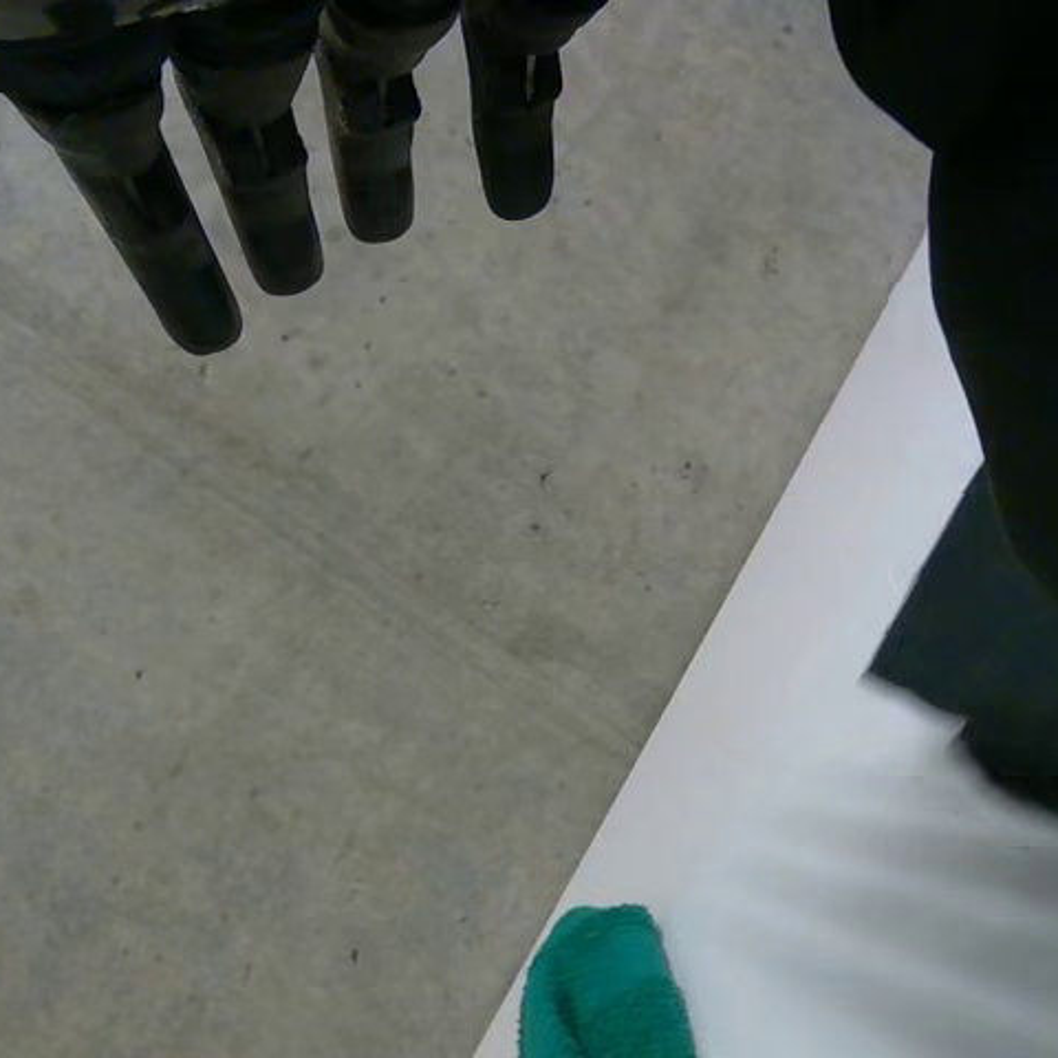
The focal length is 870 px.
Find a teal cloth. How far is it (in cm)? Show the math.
Location: (602, 997)
Opposite edges: (527, 981), (673, 981)
Size in pixels = 673 - 527 = 146 px
Physical size ≈ 6.7 cm
Depth = focal length * physical size / size in pixels = 870 * 6.7 / 146 = 39.9 cm
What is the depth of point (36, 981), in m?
0.514
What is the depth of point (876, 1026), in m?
0.258
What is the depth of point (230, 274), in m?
0.631
